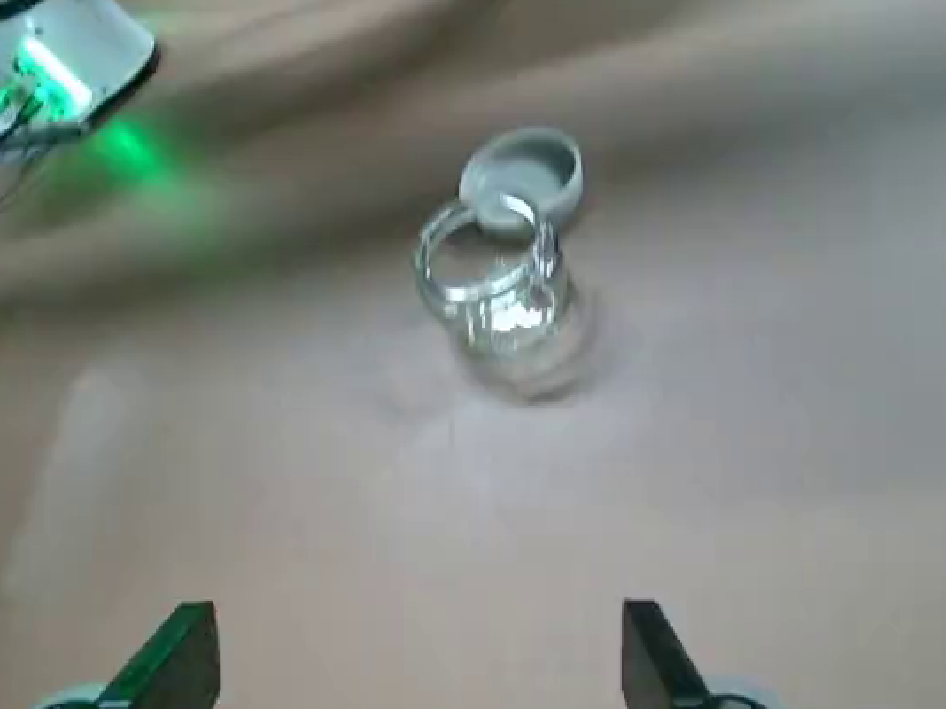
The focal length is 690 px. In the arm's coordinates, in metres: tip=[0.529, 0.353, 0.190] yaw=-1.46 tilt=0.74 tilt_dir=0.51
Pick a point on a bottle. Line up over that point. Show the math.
Bottle: at (496, 303)
Going straight down, the gripper lands at: (584, 693)
Gap right in the image ~ -0.023 m
Gap up in the image ~ 0.196 m
Image right, in the arm's axes = (cos(yaw), sin(yaw)) = (cos(-1.46), sin(-1.46)) = (0.111, -0.994)
Image up, in the arm's axes = (-sin(yaw), cos(yaw)) = (0.994, 0.111)
Move = gap right * image right + gap up * image up = -0.023 * (0.111, -0.994) + 0.196 * (0.994, 0.111) = (0.192, 0.045) m
New position = tip + move = (0.529, 0.353) + (0.192, 0.045) = (0.721, 0.398) m
Length of the move = sqrt(0.192**2 + 0.045**2) = 0.197 m
Already lined up (within 0.02 m)? 0.197 >= 0.02, so no
